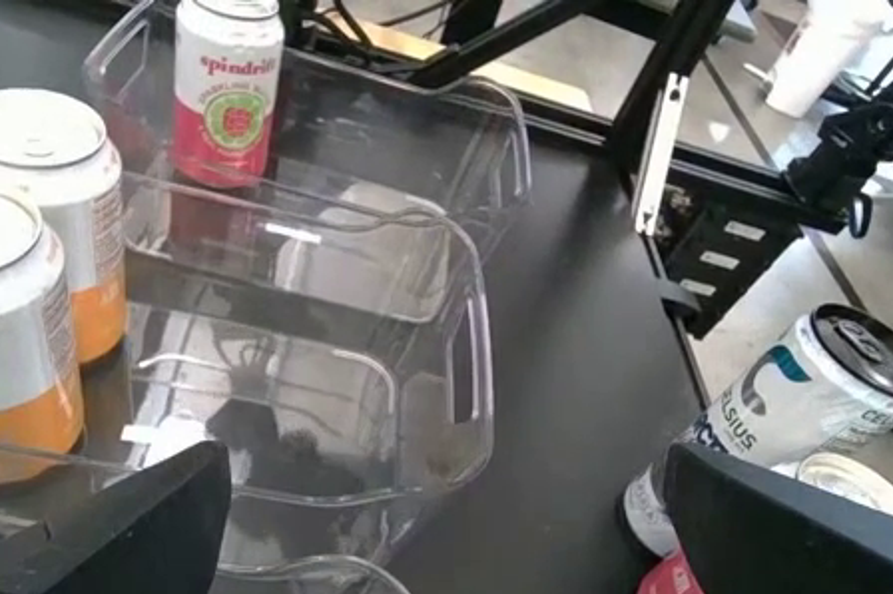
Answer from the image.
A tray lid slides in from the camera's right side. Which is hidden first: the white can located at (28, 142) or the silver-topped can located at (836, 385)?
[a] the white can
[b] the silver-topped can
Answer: [b]
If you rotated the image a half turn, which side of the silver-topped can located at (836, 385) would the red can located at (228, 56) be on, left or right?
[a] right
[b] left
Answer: [a]
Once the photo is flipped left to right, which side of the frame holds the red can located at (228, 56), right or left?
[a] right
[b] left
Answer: [a]
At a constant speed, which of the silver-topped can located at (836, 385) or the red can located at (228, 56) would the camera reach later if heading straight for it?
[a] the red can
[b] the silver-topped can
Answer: [a]
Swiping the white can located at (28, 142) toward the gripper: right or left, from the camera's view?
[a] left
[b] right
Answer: [b]
